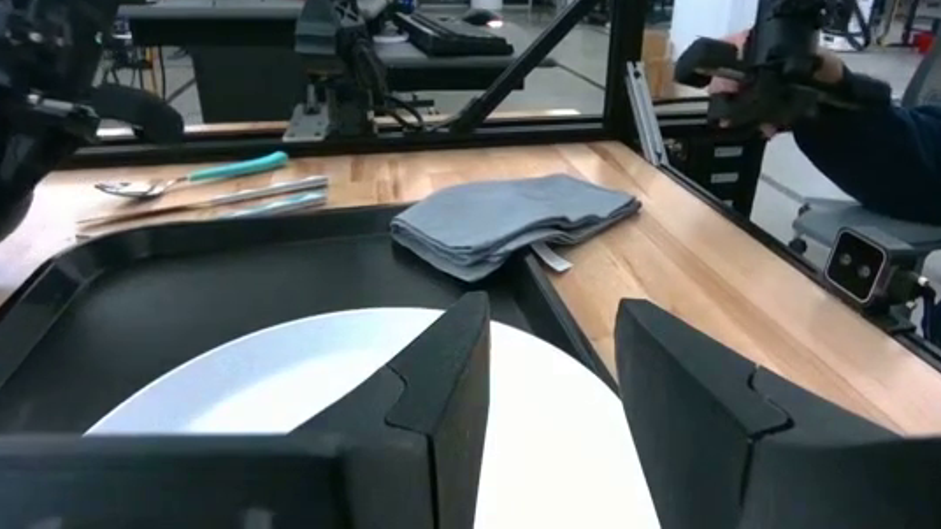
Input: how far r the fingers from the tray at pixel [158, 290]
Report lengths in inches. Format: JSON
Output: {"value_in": 16.7}
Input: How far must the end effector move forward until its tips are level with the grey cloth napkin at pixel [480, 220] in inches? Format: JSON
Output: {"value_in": 13.9}
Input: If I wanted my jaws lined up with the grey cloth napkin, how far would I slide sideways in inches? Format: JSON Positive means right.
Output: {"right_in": -1.2}
